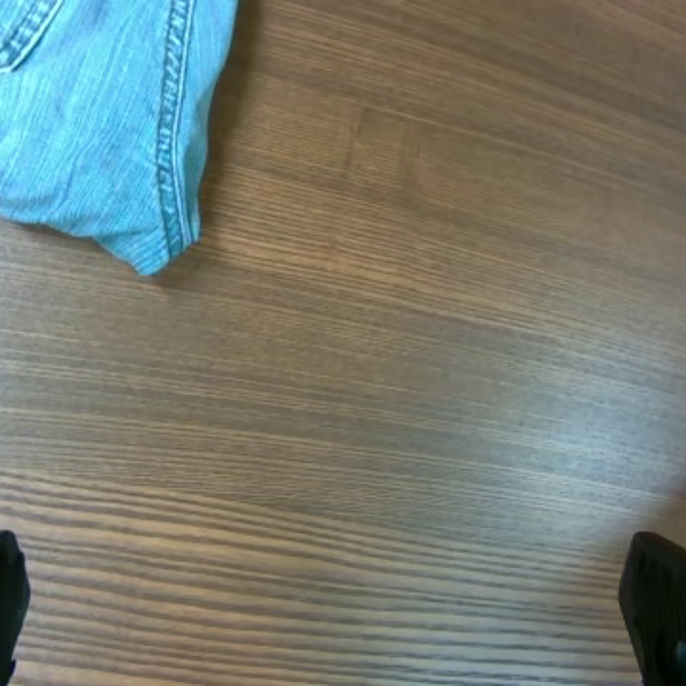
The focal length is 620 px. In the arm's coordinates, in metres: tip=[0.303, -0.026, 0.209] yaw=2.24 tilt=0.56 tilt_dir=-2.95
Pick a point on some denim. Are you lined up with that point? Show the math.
Denim: at (33, 98)
Going straight down, the gripper lands at: (203, 427)
Error right in the image ≈ -0.076 m
Error up in the image ≈ 0.141 m
Image right, in the arm's axes = (cos(yaw), sin(yaw)) = (cos(2.24), sin(2.24)) = (-0.620, 0.784)
Image up, in the arm's axes = (-sin(yaw), cos(yaw)) = (-0.784, -0.620)
Move = error right * image right + error up * image up = -0.076 * (-0.620, 0.784) + 0.141 * (-0.784, -0.620) = (-0.063, -0.147) m
New position = tip + move = (0.303, -0.026) + (-0.063, -0.147) = (0.240, -0.173) m
Length of the move = sqrt((-0.063)^2 + (-0.147)^2) = 0.160 m
Lined up (within 0.02 m)? 0.160 >= 0.02, so no
